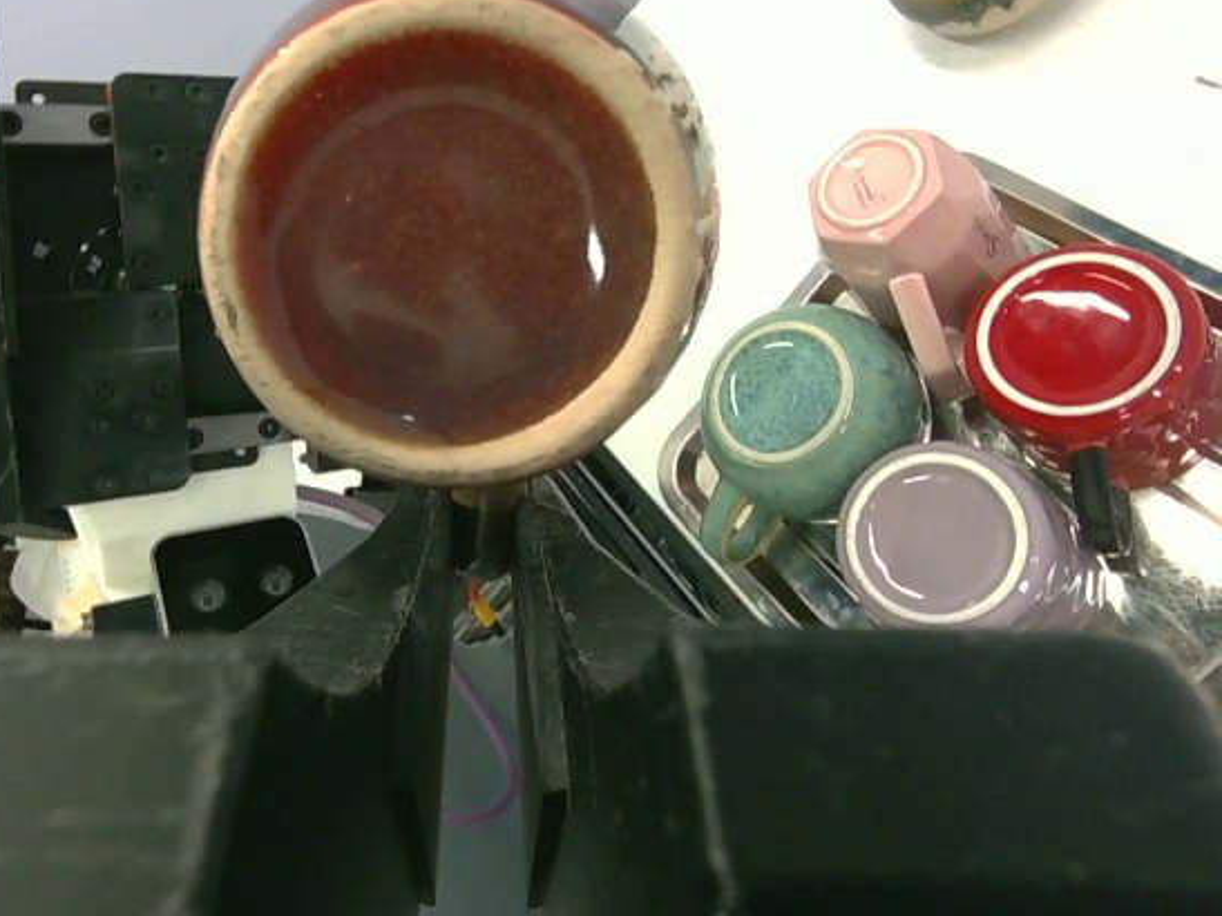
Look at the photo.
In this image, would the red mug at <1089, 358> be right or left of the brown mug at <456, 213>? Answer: right
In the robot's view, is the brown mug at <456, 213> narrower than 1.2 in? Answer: nope
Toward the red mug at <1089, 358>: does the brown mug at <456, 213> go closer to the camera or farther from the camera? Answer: farther
